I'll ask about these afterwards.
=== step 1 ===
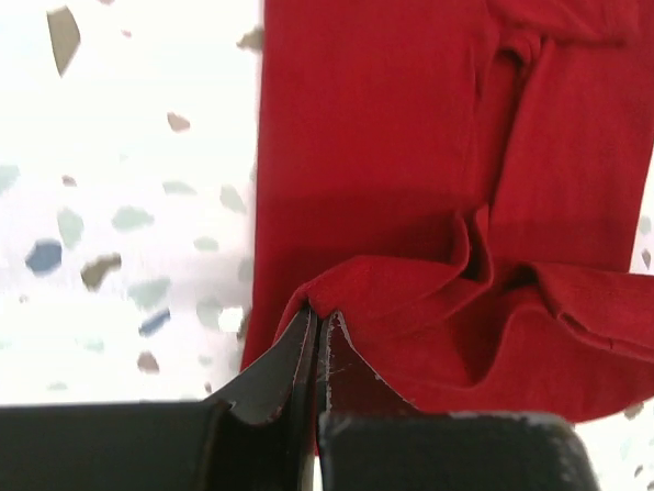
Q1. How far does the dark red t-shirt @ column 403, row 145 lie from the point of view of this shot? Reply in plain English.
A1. 22cm.

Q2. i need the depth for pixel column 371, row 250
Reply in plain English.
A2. Somewhere near 22cm.

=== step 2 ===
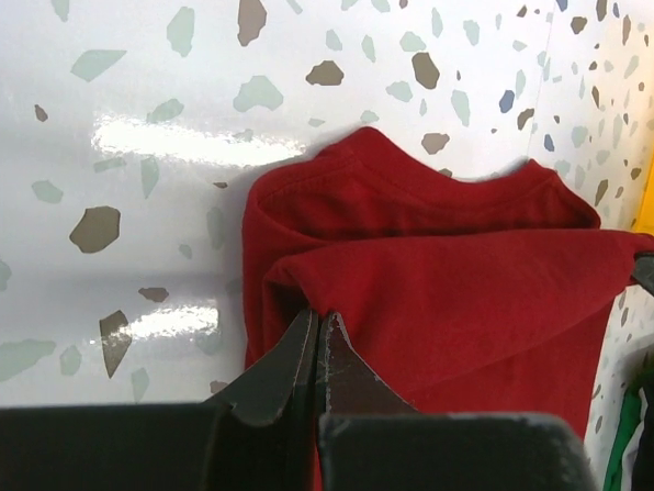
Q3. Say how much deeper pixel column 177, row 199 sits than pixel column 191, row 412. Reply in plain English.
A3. Close to 14cm.

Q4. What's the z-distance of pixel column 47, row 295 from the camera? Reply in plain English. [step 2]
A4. Roughly 16cm from the viewpoint.

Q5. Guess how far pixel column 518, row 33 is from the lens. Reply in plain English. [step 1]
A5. It's roughly 21cm from the lens.

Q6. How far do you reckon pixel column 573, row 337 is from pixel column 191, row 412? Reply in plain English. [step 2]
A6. Straight line: 33cm.

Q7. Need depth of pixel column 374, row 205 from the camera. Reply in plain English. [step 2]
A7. Somewhere near 21cm.

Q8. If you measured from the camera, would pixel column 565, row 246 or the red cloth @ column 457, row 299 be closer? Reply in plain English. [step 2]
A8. It looks like the red cloth @ column 457, row 299 is nearer.

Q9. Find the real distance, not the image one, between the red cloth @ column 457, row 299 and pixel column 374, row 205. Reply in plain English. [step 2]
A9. The distance is about 6cm.

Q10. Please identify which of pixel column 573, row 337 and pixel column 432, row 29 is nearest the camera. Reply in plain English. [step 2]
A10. It's pixel column 432, row 29.

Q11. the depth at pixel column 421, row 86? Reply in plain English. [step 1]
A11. Around 21cm.

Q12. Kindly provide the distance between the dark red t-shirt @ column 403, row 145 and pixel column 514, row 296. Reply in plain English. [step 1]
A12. 9cm or so.

